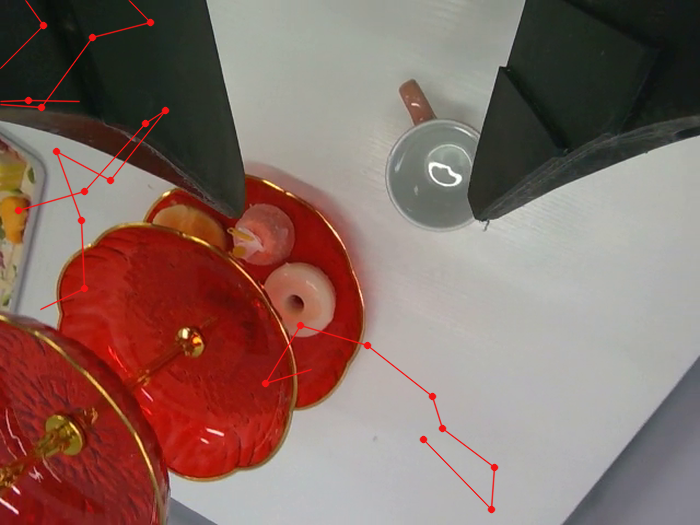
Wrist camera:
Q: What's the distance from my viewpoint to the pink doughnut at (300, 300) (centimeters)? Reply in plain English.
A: 39.1 cm.
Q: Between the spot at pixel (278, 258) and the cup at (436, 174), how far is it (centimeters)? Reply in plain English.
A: Around 16.4 cm, point to point.
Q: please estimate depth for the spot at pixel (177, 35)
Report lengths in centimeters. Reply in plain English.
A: Roughly 8.8 cm from the viewpoint.
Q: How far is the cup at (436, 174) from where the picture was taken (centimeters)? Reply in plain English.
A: 30.1 cm, roughly.
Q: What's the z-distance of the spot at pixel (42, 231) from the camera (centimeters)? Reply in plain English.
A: Roughly 48.4 cm.
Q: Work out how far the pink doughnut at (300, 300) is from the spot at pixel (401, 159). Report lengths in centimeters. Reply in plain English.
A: It's about 17.2 cm.
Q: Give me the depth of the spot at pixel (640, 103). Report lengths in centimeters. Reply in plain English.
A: 6.4 cm, roughly.
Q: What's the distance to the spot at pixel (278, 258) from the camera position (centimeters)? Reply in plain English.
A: Estimated at 38.9 cm.
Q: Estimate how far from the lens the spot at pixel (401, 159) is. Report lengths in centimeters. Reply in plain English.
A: Maybe 27.7 cm.
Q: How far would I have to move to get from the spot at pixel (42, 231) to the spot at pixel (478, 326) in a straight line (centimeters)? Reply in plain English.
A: Best guess: 48.5 cm.
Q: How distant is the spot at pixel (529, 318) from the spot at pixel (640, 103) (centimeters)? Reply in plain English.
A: Roughly 32.7 cm.
